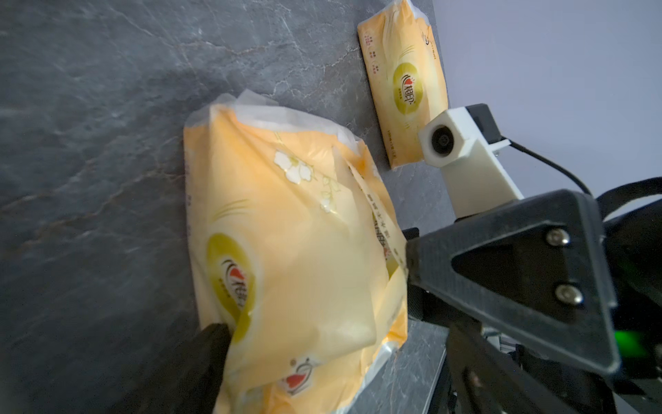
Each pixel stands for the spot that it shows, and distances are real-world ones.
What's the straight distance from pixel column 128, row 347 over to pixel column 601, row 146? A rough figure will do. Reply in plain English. 636 millimetres
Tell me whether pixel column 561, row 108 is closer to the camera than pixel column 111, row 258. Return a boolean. False
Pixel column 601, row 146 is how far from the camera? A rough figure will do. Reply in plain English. Estimated at 399 millimetres.
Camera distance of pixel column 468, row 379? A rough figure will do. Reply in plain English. About 82 millimetres from the camera.
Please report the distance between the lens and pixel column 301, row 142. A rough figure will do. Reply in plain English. About 102 millimetres.
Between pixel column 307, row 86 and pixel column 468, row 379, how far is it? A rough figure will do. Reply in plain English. It's about 168 millimetres.
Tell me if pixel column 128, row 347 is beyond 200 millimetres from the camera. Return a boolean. False
